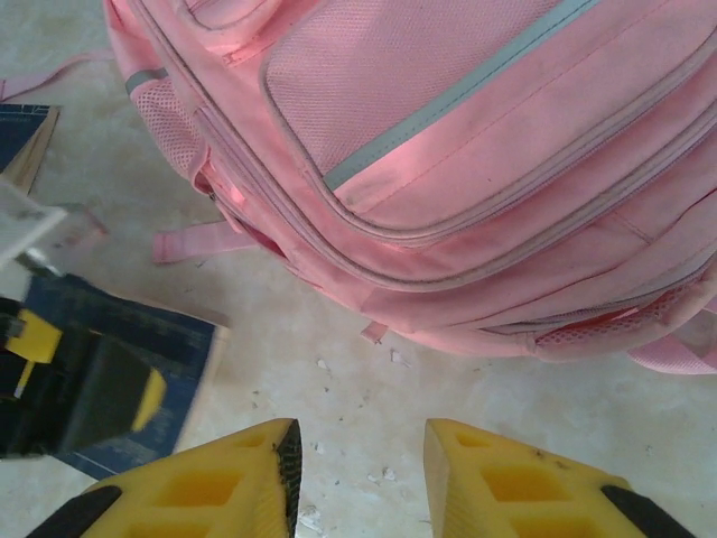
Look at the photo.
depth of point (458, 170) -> Close to 21.2 centimeters.
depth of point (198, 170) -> Close to 30.2 centimeters.
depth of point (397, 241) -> Close to 22.1 centimeters.
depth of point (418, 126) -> Close to 21.0 centimeters.
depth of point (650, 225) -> Close to 20.5 centimeters.
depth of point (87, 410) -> Close to 21.8 centimeters.
